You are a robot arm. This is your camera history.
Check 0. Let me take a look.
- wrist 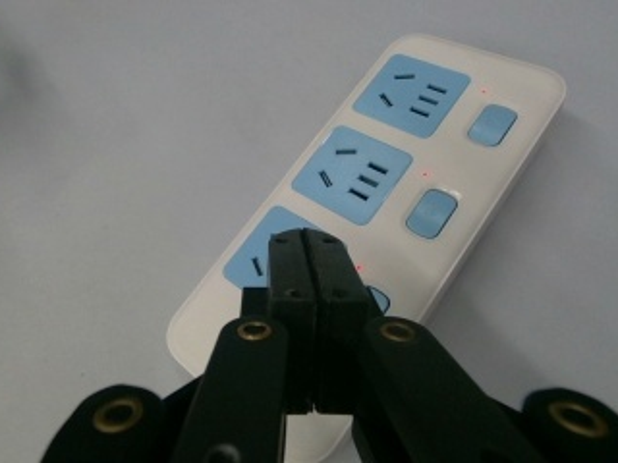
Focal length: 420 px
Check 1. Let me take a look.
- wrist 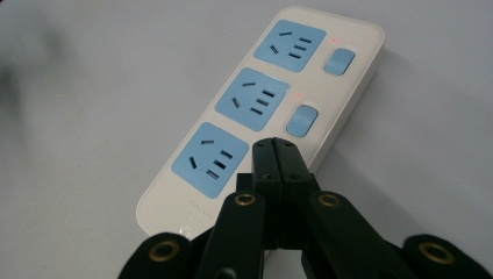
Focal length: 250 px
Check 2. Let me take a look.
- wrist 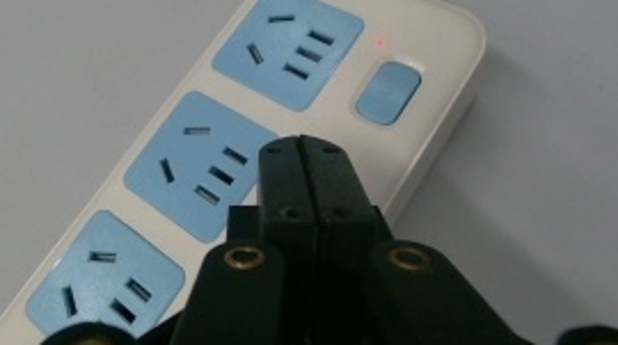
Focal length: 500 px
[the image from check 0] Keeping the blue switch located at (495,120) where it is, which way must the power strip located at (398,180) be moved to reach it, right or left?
right
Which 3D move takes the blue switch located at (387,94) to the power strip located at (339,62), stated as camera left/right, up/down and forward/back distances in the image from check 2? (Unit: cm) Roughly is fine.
1 centimeter left, 1 centimeter up, 1 centimeter forward
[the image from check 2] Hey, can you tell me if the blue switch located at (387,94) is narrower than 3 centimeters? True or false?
true
